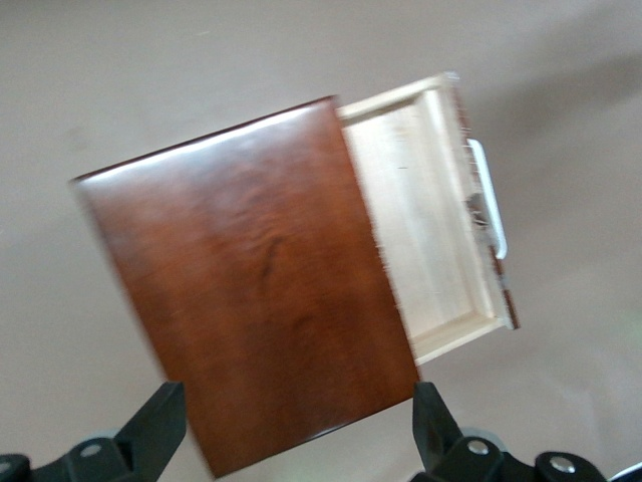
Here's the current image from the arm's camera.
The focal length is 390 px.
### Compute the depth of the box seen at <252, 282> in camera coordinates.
The box seen at <252, 282> is at a depth of 0.395 m.

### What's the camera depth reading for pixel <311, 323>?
Measured from the camera, pixel <311, 323> is 0.413 m away.

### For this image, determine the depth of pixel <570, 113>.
Pixel <570, 113> appears at a camera distance of 0.652 m.

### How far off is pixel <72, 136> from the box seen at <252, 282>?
The straight-line distance between the box seen at <252, 282> and pixel <72, 136> is 0.361 m.

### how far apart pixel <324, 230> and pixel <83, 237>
The segment joining pixel <324, 230> and pixel <83, 237> has a length of 0.380 m.

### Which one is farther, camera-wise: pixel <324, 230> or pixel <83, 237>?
Between pixel <83, 237> and pixel <324, 230>, the one that lies farther from the camera is pixel <83, 237>.

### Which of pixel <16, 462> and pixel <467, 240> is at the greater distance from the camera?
Of the pair pixel <16, 462> and pixel <467, 240>, the one farther out is pixel <467, 240>.

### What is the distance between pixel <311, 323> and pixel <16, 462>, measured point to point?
The actual distance between pixel <311, 323> and pixel <16, 462> is close to 0.319 m.

